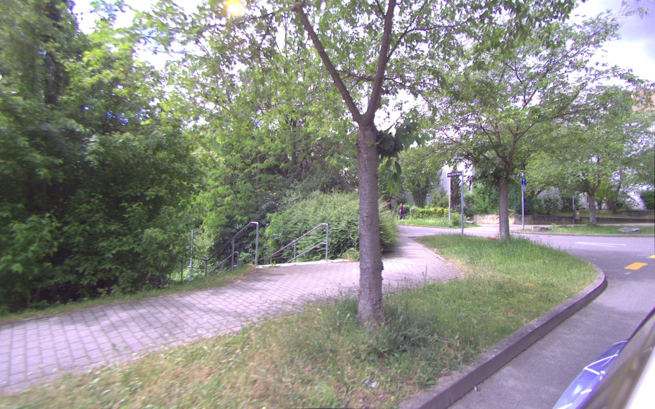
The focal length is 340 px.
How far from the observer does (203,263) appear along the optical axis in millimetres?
18521

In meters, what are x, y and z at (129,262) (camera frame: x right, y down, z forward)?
(-3.44, 1.05, 6.01)

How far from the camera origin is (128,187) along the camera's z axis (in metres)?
6.11

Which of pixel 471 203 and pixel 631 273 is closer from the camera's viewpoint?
pixel 631 273

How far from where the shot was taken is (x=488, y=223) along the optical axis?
25396 mm

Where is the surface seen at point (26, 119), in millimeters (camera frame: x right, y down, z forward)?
(-4233, -1116, 4827)

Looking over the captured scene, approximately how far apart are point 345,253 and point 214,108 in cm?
560

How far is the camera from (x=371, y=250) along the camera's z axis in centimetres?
944

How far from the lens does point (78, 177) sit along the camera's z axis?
612 centimetres

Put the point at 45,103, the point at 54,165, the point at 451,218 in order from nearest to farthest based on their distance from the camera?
1. the point at 45,103
2. the point at 54,165
3. the point at 451,218

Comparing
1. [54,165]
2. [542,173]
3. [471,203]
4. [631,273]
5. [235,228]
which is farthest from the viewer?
[471,203]

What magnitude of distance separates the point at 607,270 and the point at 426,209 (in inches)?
965

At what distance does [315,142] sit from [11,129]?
428 centimetres

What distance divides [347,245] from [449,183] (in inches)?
1102

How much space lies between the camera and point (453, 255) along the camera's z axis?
29.7ft

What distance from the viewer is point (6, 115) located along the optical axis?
4.70 meters

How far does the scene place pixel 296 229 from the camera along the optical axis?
1160cm

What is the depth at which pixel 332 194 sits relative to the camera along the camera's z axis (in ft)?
43.2

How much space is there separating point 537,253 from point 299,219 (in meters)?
6.94

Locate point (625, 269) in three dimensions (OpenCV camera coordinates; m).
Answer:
(6.96, 1.53, 7.79)

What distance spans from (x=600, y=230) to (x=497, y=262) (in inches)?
548

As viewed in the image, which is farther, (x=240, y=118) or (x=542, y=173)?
(x=542, y=173)

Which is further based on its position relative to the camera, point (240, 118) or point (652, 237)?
point (652, 237)
